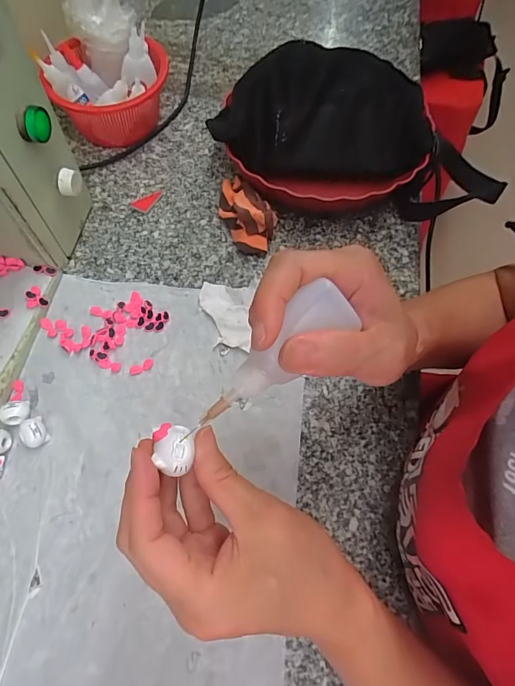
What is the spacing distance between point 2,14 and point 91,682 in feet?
5.11

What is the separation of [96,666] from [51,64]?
1.997ft

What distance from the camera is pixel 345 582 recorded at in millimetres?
191

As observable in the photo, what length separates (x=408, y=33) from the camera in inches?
25.62

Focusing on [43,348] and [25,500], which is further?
[43,348]

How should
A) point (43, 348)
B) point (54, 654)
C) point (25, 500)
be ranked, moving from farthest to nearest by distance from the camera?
point (43, 348) → point (25, 500) → point (54, 654)

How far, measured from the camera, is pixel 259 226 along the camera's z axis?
44.5 cm

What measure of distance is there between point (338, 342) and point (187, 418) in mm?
234

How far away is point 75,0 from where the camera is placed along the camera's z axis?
0.44 m

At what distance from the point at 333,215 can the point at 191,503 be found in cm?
38.4

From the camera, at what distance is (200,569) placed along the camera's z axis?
169 mm

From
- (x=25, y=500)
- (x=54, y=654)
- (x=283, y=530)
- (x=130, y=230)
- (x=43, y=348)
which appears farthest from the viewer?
(x=130, y=230)

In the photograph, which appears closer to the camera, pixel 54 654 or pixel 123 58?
pixel 54 654

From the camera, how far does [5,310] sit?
1.252 feet

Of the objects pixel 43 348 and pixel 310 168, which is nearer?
pixel 43 348

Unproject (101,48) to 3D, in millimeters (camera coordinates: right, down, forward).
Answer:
(-186, -349, 464)

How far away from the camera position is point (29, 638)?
29.7 cm

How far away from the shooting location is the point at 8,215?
0.34 metres

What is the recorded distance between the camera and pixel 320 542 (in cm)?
19.0

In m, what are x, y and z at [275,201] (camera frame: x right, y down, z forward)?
(0.019, -0.168, 0.479)

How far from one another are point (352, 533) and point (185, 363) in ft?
0.71

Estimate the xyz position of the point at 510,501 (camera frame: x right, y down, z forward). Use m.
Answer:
(0.124, 0.079, 0.209)

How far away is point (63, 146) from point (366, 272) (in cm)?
34.4
